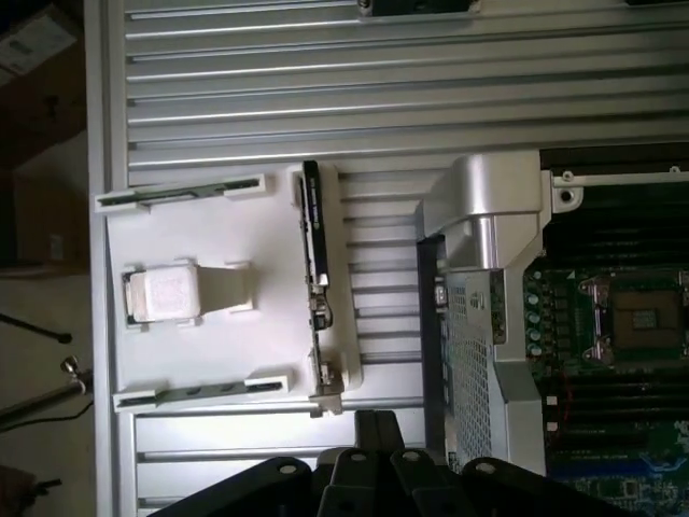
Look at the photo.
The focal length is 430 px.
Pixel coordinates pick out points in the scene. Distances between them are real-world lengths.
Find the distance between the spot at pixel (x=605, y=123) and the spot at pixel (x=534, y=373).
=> 22.6 cm
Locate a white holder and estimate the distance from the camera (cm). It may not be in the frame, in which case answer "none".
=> (x=231, y=345), 36.5 cm
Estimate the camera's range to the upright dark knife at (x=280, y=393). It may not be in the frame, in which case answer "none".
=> none
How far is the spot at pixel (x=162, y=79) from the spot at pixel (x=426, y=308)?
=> 31.6 cm
